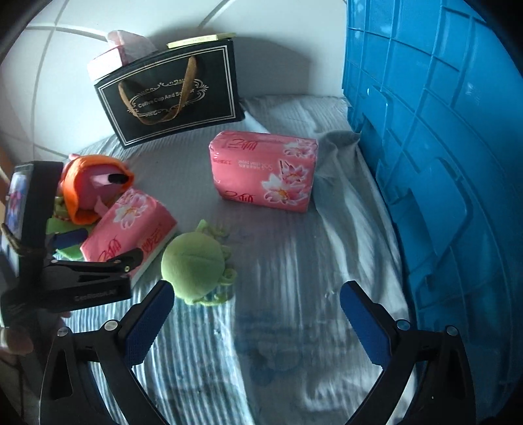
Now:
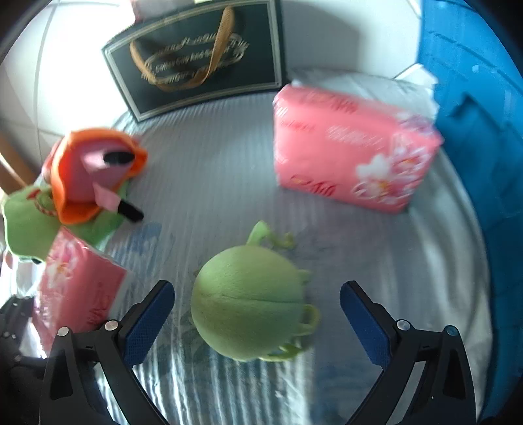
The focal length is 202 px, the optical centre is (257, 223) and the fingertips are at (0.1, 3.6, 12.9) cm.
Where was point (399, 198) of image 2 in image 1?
[299, 200]
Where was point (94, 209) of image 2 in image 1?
[96, 215]
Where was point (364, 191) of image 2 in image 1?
[271, 198]
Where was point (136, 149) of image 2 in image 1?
[127, 172]
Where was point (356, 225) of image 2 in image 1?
[271, 220]
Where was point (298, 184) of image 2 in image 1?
[231, 196]
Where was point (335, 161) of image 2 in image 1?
[247, 180]
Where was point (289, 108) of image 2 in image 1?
[215, 151]
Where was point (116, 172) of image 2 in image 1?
[113, 188]
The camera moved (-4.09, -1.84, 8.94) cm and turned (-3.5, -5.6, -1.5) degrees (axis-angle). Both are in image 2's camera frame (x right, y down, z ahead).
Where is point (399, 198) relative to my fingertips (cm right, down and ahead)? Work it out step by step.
In image 1: (299, 200)
Lens distortion: too large to triangulate
Estimated depth ≈ 12.8 cm
Right of the camera ≈ 11.1 cm
Down from the camera ≈ -1.9 cm
From the fingertips = (right, down, depth) - fingertips = (11.1, -1.9, 12.8) - (0.1, 3.6, 12.9) = (11.0, -5.5, -0.1) cm
If I closed now, would that point be between the fingertips? no
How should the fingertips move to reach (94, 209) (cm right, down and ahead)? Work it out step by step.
In image 1: (96, 215)
Lens distortion: too large to triangulate
Estimated depth ≈ 16.8 cm
Right of the camera ≈ -17.9 cm
Down from the camera ≈ -1.5 cm
From the fingertips = (right, down, depth) - fingertips = (-17.9, -1.5, 16.8) - (0.1, 3.6, 12.9) = (-18.0, -5.1, 3.9) cm
If I closed now, would that point be between the fingertips? no
